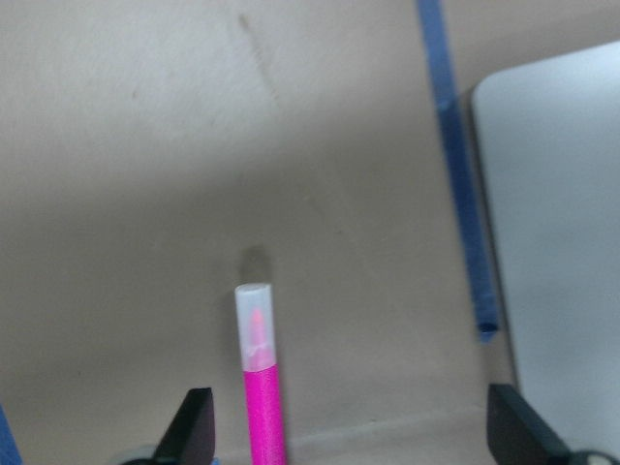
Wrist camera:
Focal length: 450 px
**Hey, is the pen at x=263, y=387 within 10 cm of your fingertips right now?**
yes

